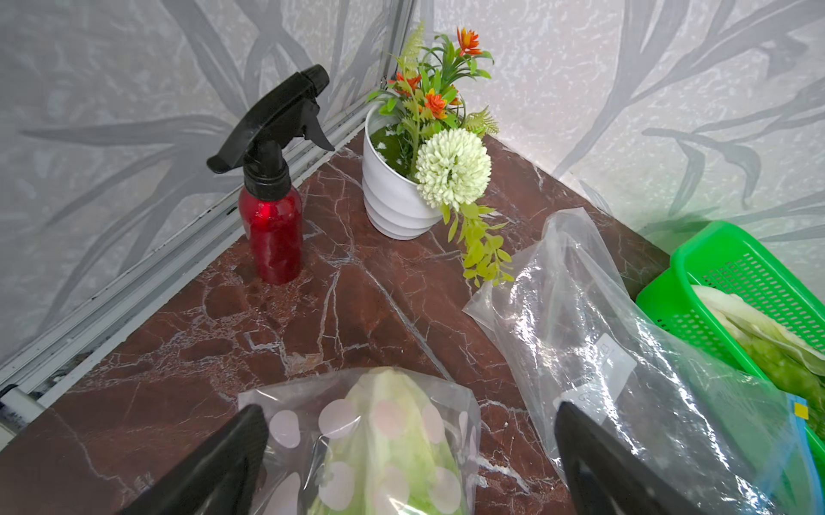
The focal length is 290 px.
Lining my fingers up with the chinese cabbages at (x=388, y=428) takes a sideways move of 0.6 inches to the left.
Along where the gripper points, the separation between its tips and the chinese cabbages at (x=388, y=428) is 2.5 inches.
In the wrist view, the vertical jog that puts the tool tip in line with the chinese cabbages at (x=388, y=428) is 4.0 inches down.
